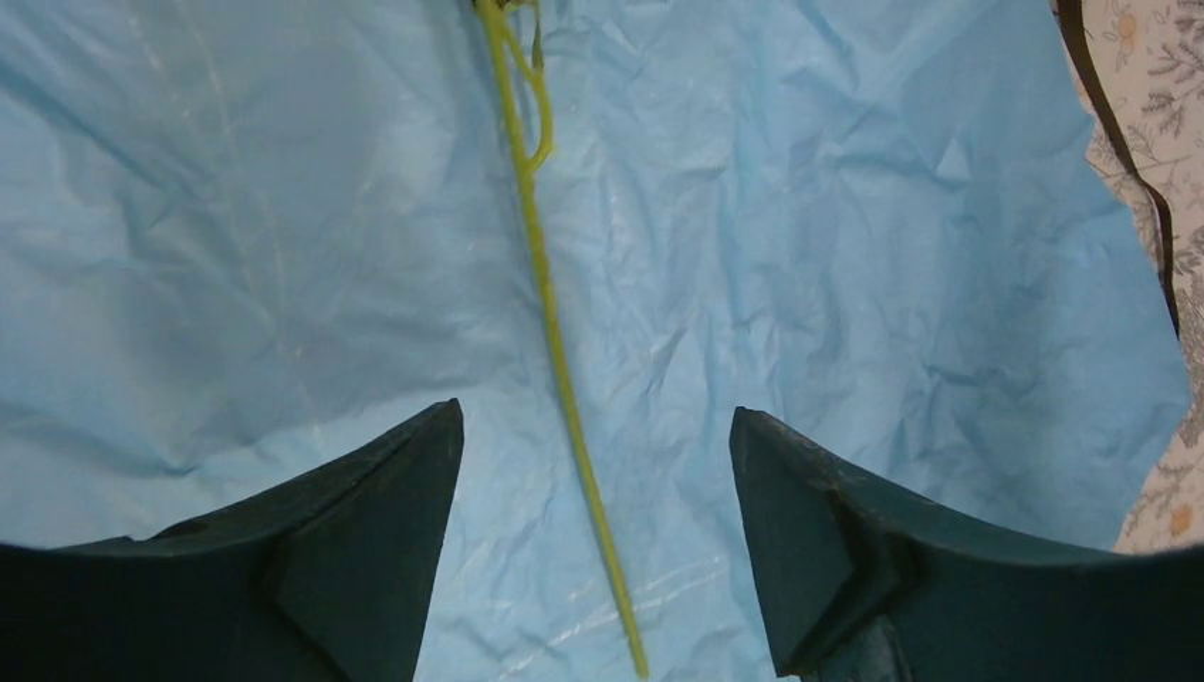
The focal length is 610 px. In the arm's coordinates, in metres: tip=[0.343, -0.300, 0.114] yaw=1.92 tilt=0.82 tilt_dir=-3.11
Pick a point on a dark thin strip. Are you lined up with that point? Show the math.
Dark thin strip: at (1109, 124)
Where the gripper would land if it went straight down: (522, 373)
Offset right in the picture: about 0.316 m
Offset up in the picture: about 0.120 m
Picture right, in the arm's axes = (cos(yaw), sin(yaw)) = (cos(1.92), sin(1.92)) = (-0.342, 0.940)
Picture up, in the arm's axes = (-sin(yaw), cos(yaw)) = (-0.940, -0.342)
Move = offset right * picture right + offset up * picture up = 0.316 * (-0.342, 0.940) + 0.120 * (-0.940, -0.342) = (-0.221, 0.256) m
Target = tip + move = (0.343, -0.300) + (-0.221, 0.256) = (0.122, -0.044) m
Length of the move = sqrt((-0.221)^2 + 0.256^2) = 0.338 m
Lined up (within 0.02 m)? 0.338 >= 0.02, so no
